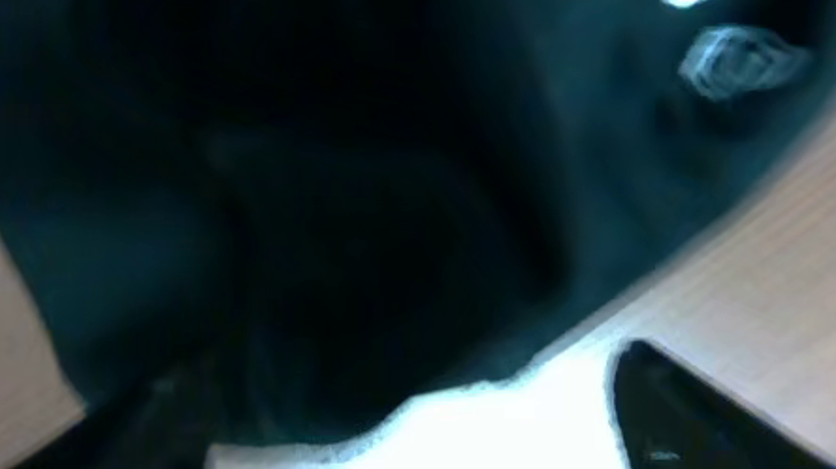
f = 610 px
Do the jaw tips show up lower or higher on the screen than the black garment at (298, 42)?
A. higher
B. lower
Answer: B. lower
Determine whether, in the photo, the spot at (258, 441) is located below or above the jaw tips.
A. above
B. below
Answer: B. below
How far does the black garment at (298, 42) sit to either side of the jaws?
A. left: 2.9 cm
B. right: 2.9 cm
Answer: A. left: 2.9 cm
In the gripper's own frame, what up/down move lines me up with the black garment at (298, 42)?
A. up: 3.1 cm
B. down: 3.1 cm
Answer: A. up: 3.1 cm
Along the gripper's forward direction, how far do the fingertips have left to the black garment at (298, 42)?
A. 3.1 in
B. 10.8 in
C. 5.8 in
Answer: A. 3.1 in
